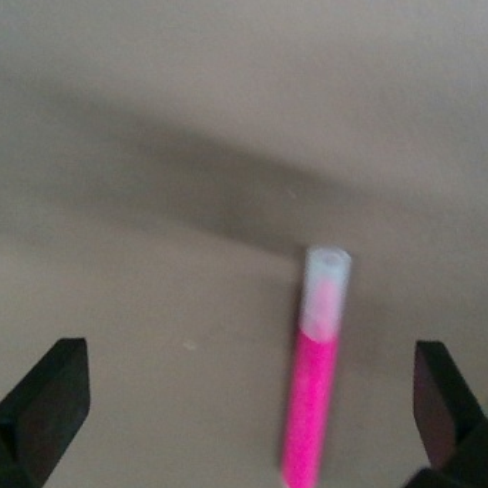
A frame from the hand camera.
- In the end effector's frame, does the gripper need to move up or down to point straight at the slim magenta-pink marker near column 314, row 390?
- down
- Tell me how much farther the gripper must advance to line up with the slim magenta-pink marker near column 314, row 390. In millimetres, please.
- 67 millimetres
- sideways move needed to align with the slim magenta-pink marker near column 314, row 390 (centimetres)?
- right: 2.2 centimetres
